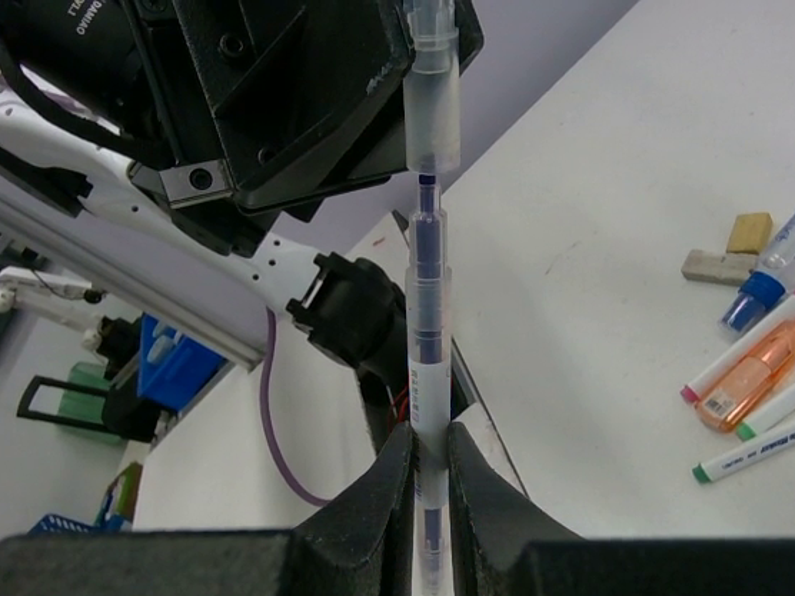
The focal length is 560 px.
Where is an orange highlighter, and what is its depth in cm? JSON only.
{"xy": [772, 358], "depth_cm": 33.9}
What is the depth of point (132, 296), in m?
0.730
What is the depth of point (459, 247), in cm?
64.7
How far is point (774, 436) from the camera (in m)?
0.318
